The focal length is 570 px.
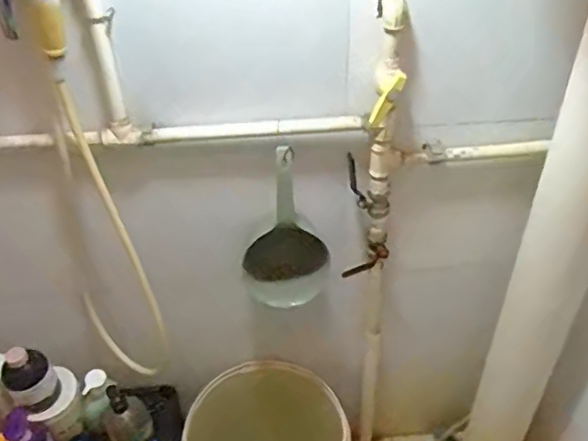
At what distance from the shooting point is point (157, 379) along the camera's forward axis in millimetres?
1122

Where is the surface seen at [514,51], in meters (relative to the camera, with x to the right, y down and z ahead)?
(0.357, -0.272, 0.939)

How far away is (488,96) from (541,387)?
0.541 meters

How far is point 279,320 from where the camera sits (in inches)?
40.86

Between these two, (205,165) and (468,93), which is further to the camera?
(468,93)

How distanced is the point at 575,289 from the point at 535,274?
61 millimetres

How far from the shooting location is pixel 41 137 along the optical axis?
0.833 m

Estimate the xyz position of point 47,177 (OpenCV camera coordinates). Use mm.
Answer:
(-392, -67, 906)

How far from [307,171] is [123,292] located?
45.3cm

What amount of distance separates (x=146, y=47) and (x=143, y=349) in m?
0.566

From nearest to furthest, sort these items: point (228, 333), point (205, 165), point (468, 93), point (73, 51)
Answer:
point (73, 51)
point (205, 165)
point (468, 93)
point (228, 333)

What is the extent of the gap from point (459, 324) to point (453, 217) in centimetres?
24.1

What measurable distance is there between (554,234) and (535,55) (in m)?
0.302

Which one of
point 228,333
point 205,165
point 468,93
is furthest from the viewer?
point 228,333

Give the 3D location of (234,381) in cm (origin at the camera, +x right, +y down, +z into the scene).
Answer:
(-11.9, 32.2, 113.1)

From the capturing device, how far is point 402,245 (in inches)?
39.34

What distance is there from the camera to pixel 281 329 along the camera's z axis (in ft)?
3.469

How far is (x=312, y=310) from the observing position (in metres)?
1.044

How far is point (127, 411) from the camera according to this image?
1.113 metres

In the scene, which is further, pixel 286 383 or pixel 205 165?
pixel 286 383

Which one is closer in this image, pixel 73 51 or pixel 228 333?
pixel 73 51

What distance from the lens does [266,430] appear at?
1.099 m

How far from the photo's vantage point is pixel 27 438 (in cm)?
99.9
